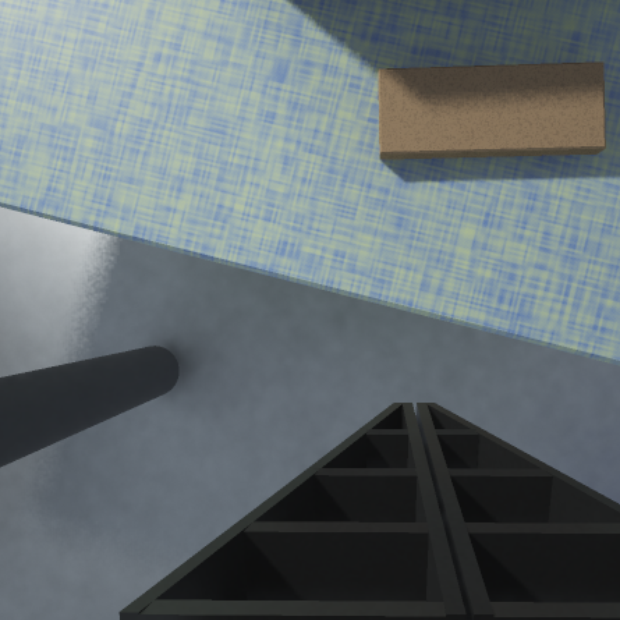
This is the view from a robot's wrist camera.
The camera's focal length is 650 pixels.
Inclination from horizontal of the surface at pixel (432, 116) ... 0 degrees
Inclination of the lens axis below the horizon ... 84 degrees
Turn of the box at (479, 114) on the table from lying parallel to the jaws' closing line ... 1 degree
